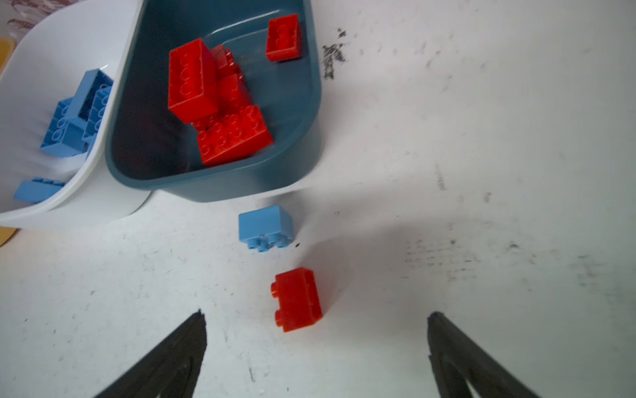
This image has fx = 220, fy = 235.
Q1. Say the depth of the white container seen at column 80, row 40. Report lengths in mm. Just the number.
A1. 277

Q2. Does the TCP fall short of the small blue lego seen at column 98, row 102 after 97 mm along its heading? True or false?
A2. true

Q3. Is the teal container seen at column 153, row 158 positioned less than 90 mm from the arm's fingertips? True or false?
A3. false

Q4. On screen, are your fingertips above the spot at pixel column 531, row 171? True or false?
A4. false

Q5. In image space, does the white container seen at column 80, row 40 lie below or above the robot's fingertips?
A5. above

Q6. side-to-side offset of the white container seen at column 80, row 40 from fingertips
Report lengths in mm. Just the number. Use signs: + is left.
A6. 291

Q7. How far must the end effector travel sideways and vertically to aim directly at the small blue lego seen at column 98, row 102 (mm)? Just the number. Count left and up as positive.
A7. (245, 62)

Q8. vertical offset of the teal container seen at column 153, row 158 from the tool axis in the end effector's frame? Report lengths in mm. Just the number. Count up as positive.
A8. 27

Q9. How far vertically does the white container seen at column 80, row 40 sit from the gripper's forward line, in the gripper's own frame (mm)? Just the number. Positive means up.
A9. 124

